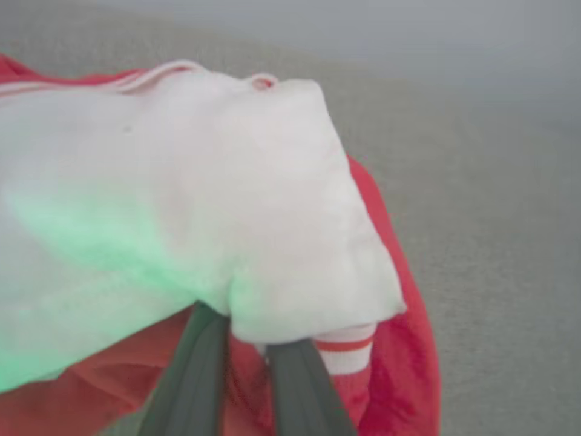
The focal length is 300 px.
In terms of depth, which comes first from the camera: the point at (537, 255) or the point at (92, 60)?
The point at (92, 60).
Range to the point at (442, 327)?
197 mm.
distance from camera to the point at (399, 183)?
225 mm.
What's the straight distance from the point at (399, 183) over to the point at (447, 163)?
58 mm.
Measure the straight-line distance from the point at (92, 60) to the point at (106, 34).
30 mm.
